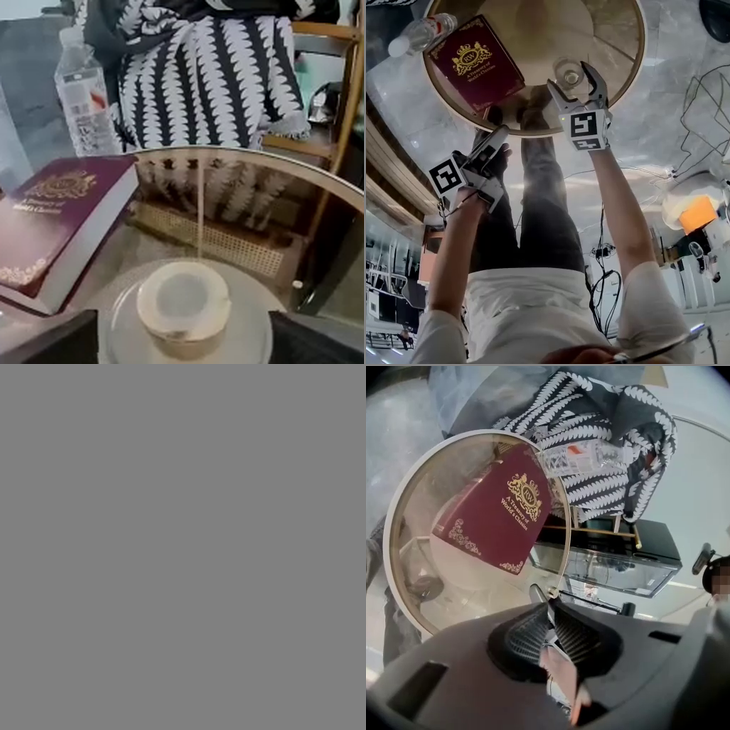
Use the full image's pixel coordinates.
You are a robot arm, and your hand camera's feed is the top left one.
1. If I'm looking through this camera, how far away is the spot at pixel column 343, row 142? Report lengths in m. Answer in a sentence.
The spot at pixel column 343, row 142 has a depth from the camera of 0.378 metres.
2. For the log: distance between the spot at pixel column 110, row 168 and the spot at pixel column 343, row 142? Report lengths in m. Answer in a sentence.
The 3D distance between the spot at pixel column 110, row 168 and the spot at pixel column 343, row 142 comes to 0.429 metres.
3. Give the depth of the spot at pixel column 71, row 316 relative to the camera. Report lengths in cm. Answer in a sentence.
From the viewpoint of this photo, the spot at pixel column 71, row 316 is 6.7 centimetres away.
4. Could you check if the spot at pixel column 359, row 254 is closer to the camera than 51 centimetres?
yes
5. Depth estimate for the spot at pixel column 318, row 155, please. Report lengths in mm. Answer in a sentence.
The spot at pixel column 318, row 155 sits 392 millimetres from the camera.
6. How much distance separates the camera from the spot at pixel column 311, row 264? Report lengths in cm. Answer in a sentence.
In camera coordinates, the spot at pixel column 311, row 264 has a depth of 49.1 centimetres.
